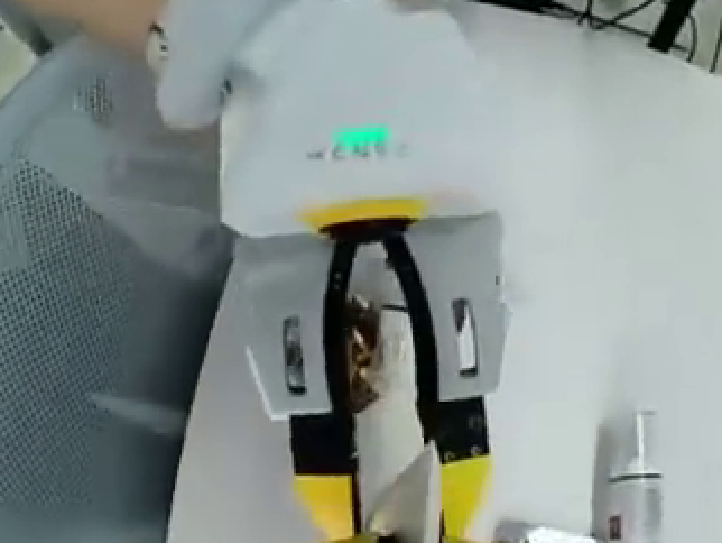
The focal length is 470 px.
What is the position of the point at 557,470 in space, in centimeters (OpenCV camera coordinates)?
(11.6, 11.7, 24.6)

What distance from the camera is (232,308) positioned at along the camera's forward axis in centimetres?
30.2

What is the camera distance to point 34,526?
0.217 meters

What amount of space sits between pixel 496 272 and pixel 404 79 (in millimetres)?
80

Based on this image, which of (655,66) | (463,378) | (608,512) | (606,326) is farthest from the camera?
(655,66)

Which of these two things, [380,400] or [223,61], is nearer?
[223,61]

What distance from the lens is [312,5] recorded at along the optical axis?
0.291 ft

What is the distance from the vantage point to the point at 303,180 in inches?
3.53

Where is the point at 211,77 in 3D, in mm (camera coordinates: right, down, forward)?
(-33, -42, 93)

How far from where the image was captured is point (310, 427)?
0.505ft

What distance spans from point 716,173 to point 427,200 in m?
0.415

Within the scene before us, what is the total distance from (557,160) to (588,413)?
201 mm

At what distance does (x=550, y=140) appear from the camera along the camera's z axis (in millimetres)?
360

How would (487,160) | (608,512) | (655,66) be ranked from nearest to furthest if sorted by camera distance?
(487,160) → (608,512) → (655,66)

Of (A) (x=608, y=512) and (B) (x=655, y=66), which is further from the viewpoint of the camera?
(B) (x=655, y=66)

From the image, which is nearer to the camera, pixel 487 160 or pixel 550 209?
pixel 487 160

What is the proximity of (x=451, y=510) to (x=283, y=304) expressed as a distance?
0.305ft

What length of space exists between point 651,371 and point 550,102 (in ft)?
0.816

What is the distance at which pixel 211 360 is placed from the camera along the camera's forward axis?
0.286 m

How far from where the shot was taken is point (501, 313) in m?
0.149

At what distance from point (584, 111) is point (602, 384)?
25.1cm

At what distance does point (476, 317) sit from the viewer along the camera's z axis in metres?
0.150

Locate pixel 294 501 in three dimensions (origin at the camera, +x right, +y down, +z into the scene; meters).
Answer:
(-0.041, 0.129, 0.246)
